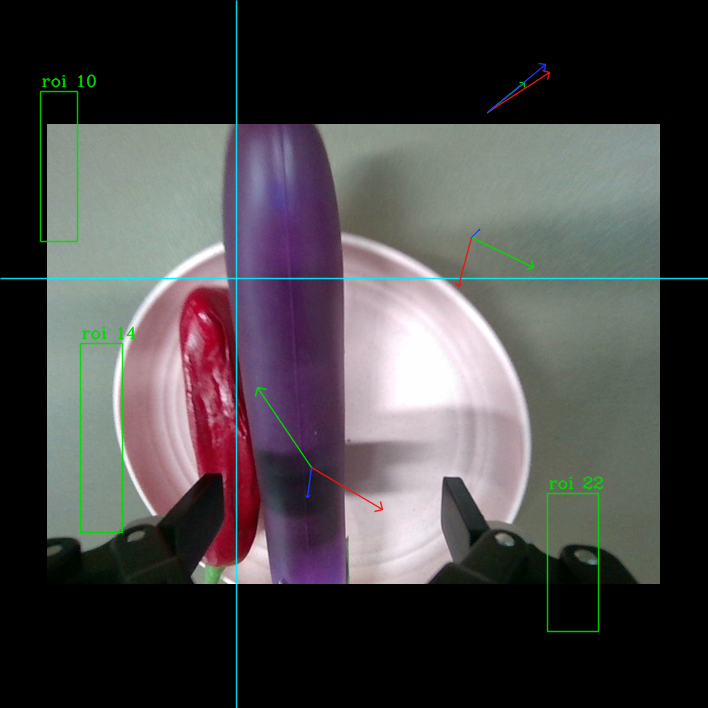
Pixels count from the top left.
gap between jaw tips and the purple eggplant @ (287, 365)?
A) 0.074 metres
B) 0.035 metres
A
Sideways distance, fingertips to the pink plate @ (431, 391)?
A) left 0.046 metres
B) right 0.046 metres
B
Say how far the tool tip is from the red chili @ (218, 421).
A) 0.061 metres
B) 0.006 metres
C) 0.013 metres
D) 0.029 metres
A
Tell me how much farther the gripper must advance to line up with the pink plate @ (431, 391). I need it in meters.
0.015 metres
